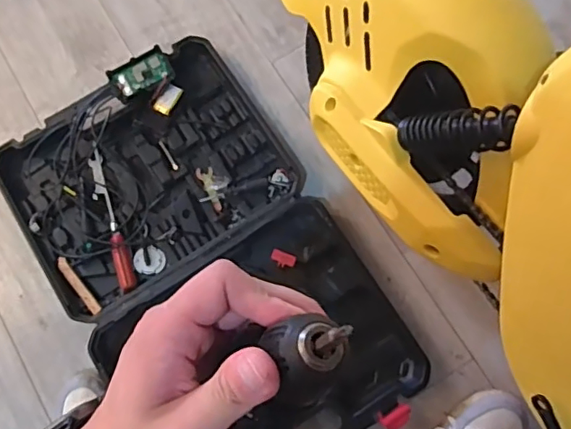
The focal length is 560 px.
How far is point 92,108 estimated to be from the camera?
0.872 metres

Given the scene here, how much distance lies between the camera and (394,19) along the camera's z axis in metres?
0.598

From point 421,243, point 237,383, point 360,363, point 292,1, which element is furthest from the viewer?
point 360,363

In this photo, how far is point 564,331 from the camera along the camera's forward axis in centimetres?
53.0

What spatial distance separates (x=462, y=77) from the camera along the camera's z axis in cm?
58.1

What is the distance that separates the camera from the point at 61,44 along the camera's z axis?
3.171 feet

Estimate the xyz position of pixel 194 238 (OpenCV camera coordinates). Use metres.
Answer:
(-0.143, 0.037, 0.867)

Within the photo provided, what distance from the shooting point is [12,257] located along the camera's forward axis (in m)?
0.868

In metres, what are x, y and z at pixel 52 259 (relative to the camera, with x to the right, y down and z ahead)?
(-0.368, 0.070, 0.861)

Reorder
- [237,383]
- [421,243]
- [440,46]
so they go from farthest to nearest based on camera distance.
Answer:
[421,243] → [440,46] → [237,383]

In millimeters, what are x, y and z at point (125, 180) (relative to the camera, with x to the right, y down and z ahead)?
(-258, -55, 886)

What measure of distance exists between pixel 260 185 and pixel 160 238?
7.01 inches

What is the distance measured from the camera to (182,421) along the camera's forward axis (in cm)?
23.7

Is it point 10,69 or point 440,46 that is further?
point 10,69

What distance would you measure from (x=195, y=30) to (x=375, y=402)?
68.5 centimetres

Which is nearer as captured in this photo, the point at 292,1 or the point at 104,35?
the point at 292,1

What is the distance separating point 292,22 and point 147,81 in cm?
28.4

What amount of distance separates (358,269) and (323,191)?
0.140 metres

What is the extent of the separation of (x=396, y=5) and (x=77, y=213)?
567mm

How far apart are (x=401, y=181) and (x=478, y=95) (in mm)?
120

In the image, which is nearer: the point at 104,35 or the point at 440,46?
the point at 440,46

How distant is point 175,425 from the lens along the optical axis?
238mm

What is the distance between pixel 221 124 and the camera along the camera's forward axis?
0.921 m
